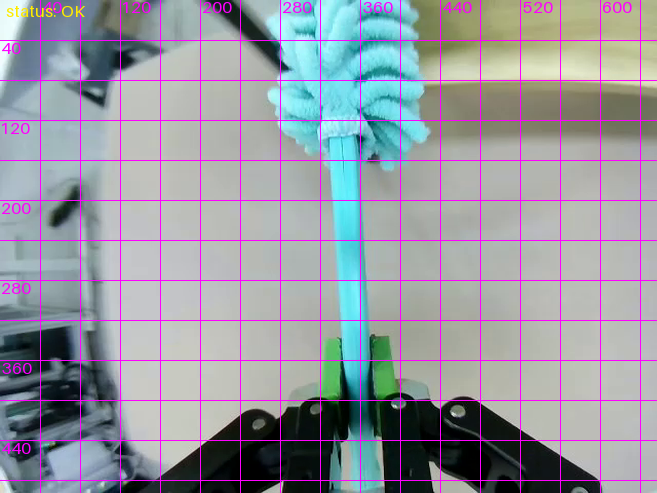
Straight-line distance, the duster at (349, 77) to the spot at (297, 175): 262 millimetres.
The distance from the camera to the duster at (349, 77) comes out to 128 millimetres.
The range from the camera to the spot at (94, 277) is 1663 millimetres.
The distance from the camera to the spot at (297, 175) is 386 millimetres.
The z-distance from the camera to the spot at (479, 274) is 333 millimetres.
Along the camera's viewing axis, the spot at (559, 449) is 304 millimetres out.
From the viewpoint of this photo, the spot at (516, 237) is 323 millimetres away.
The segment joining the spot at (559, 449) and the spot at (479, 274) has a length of 215 millimetres.
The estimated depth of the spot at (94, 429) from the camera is 1557 millimetres.
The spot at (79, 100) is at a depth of 1725 millimetres.
